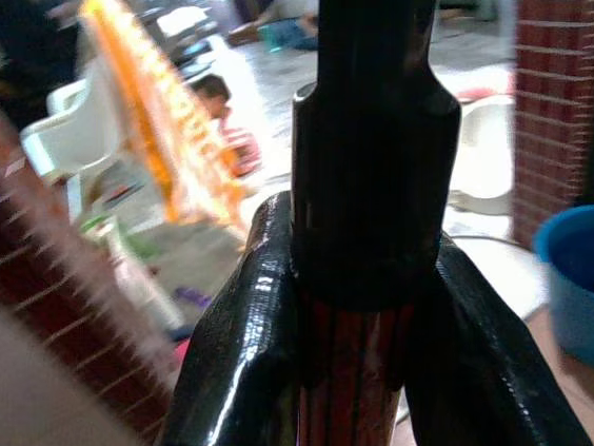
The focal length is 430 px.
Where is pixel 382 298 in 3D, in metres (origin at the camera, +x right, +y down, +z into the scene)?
(0.013, 0.011, 0.063)

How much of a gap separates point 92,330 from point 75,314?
0.029 m

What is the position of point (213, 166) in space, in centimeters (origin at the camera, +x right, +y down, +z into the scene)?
(-26.1, -17.9, 133.9)

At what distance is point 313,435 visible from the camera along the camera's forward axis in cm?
8.7

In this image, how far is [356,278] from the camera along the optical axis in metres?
0.061

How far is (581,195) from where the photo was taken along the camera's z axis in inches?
36.46

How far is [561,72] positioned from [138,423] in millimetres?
951

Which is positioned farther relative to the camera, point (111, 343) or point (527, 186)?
point (527, 186)

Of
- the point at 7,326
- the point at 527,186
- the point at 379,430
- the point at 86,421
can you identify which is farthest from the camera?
the point at 527,186

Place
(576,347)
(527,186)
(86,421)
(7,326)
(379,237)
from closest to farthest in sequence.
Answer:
1. (379,237)
2. (7,326)
3. (86,421)
4. (576,347)
5. (527,186)

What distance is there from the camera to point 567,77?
31.60 inches

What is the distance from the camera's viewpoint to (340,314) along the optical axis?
2.57 inches

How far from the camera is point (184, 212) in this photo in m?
1.159

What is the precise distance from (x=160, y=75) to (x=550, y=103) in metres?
0.993

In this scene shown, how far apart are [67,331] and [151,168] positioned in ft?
2.426

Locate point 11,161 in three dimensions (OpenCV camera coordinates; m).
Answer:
(-0.309, -0.067, 0.472)

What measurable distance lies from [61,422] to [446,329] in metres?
0.604

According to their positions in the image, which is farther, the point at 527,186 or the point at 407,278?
the point at 527,186

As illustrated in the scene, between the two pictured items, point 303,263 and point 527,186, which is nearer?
point 303,263

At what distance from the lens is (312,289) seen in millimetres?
65

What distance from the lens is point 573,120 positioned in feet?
2.748

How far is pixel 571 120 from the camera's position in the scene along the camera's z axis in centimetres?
84.2
